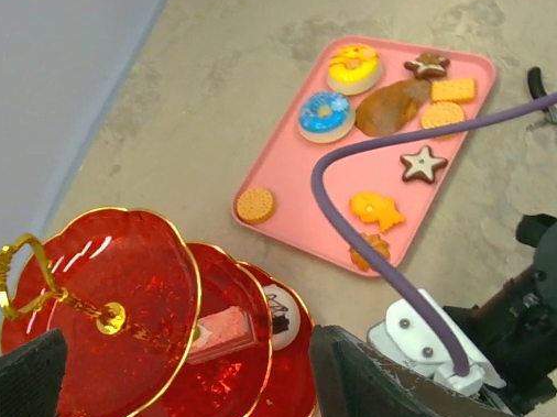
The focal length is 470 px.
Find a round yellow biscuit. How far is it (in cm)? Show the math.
Pixel: (257, 199)
Edge pixels: (236, 205), (275, 205)
Size in pixels = 275 − 236 = 39 px
True size ≈ 5.0 cm
Distance from the camera = focal length × true size / size in pixels = 470 × 5.0 / 39 = 60.3 cm
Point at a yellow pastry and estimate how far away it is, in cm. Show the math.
Pixel: (355, 66)
Edge pixels: (328, 69), (382, 69)
Size in pixels = 382 − 328 = 54 px
True size ≈ 6.6 cm
Distance from the camera = focal length × true size / size in pixels = 470 × 6.6 / 54 = 57.4 cm
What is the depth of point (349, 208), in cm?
54.5
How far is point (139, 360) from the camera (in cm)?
31.5
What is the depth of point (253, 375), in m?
0.381
